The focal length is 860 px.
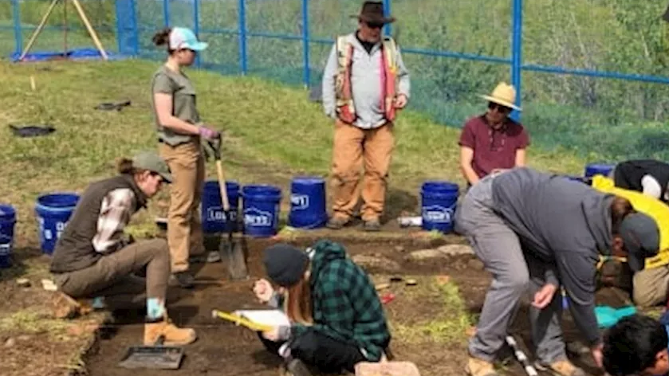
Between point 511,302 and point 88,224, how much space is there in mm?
2625

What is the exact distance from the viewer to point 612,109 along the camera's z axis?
1146cm

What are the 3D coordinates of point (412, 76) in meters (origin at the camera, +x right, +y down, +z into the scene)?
(1.43, -2.04, 15.59)

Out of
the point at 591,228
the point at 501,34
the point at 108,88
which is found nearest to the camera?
the point at 591,228

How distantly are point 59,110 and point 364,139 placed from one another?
8.87 m

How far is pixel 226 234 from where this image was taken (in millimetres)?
7347

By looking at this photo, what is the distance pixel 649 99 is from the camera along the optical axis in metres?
11.0

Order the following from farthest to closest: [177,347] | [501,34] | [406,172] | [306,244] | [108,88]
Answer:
[108,88] → [501,34] → [406,172] → [306,244] → [177,347]

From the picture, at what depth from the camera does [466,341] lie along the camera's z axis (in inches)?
208

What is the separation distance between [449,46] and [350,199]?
7.88 meters

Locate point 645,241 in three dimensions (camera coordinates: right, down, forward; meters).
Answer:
(1.41, 0.24, 3.80)

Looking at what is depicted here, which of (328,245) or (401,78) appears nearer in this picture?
(328,245)

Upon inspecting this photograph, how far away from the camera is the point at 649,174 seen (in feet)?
20.5

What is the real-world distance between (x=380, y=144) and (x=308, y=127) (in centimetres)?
622

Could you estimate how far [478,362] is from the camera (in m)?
4.70

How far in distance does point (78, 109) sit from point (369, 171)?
359 inches

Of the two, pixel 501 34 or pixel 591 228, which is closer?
pixel 591 228

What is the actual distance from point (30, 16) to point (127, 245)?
4238cm

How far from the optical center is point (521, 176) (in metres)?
4.53

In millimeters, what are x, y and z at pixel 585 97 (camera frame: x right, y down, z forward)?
(3545, -1280, 11924)

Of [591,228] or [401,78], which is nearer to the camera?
[591,228]

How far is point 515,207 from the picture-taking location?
4497 millimetres

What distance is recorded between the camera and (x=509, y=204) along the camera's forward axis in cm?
453
